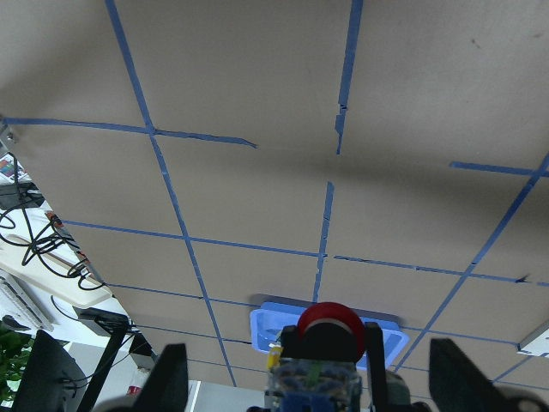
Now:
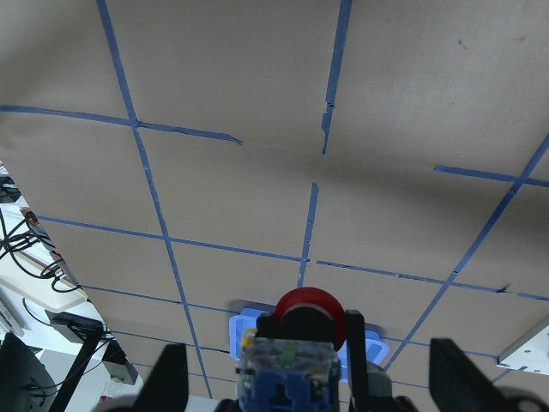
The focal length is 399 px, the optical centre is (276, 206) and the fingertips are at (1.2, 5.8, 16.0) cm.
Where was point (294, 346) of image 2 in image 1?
[318, 366]
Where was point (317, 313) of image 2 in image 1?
[338, 328]
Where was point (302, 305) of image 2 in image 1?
[323, 320]
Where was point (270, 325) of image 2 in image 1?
[294, 340]
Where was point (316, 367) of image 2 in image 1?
[339, 389]
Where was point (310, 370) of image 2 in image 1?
[334, 392]
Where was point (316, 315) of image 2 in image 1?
[337, 330]
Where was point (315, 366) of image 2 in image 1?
[338, 388]
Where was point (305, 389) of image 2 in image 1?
[330, 410]
